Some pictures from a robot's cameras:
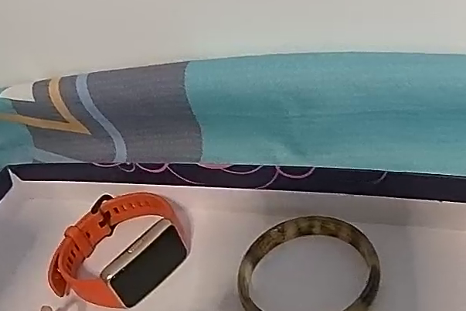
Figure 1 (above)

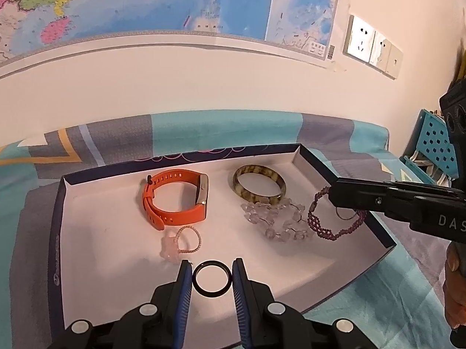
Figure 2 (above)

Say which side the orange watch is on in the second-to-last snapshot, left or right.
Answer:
Left.
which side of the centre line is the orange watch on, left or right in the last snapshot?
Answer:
Left.
